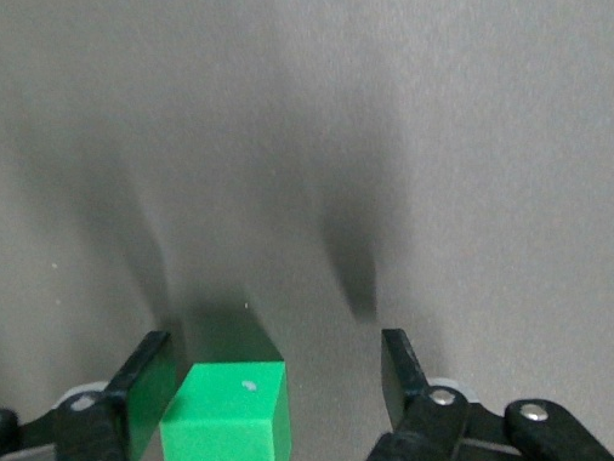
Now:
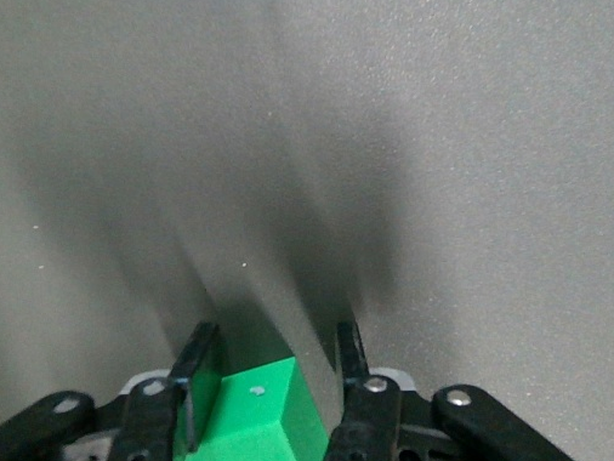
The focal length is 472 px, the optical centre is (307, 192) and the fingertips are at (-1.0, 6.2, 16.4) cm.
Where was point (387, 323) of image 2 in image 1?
[372, 321]
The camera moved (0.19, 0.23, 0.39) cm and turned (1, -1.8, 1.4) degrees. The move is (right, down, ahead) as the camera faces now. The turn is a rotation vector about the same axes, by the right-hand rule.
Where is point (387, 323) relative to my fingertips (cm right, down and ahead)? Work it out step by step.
Same point in image 1: (372, 321)
Lens distortion: small
Corrected for the turn = (372, 321) rotated by (-1, 1.8, -1.4) degrees = (391, 329)
Shift in y = 329 - 323 = 6 px, too small to triangulate
Depth by eye ~ 15.3 cm
Right of the camera = (x - centre x) * depth / focal length = (387 - 307) * 15.3 / 472 = 2.6 cm
Down from the camera = (y - centre y) * depth / focal length = (323 - 192) * 15.3 / 472 = 4.2 cm
Offset = (right, down, depth) - fingertips = (2.6, 4.2, 15.3) - (-1.0, 6.2, 16.4) = (3.6, -2.0, -1.1) cm
If I closed now, would that point be between the fingertips? no
